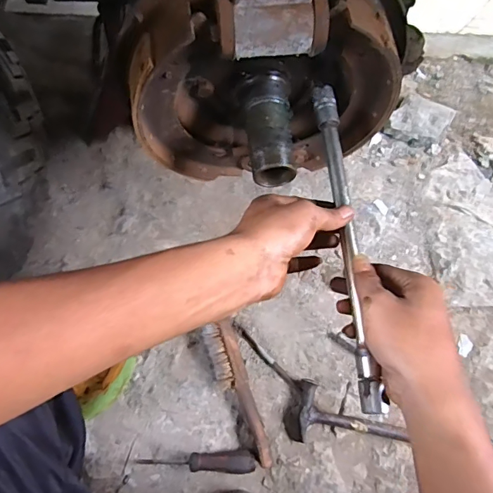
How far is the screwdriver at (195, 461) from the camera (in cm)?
64.8
